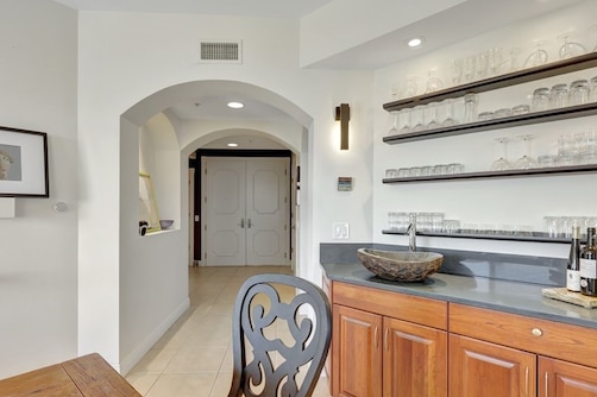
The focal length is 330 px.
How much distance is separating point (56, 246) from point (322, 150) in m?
2.05

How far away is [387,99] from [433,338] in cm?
172

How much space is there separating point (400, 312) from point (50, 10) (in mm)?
3027

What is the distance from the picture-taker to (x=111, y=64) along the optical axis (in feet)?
8.06

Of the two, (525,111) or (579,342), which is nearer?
(579,342)

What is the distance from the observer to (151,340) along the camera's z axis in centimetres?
298

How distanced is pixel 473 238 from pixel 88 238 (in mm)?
2658

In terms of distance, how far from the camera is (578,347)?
4.10 feet

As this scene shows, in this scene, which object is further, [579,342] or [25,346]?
[25,346]

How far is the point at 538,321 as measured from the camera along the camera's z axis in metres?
1.34

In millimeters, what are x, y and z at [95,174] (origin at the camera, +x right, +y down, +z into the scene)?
(-1494, -176, 2402)

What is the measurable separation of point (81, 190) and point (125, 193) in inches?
11.3

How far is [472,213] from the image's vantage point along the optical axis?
2140 millimetres

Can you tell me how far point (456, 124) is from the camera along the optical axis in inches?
83.6

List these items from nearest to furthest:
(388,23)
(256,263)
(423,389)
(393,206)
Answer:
1. (423,389)
2. (388,23)
3. (393,206)
4. (256,263)

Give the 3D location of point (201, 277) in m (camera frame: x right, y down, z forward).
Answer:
(-1.85, 1.51, 6.14)

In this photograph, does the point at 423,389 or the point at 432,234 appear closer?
the point at 423,389

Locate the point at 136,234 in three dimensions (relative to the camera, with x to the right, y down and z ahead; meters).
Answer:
(-1.37, 0.31, 2.73)

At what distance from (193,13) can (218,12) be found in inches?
7.5

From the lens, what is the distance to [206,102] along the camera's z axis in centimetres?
372

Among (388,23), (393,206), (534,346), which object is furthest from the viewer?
(393,206)

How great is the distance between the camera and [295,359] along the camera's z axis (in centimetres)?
107

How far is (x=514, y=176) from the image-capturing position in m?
1.92
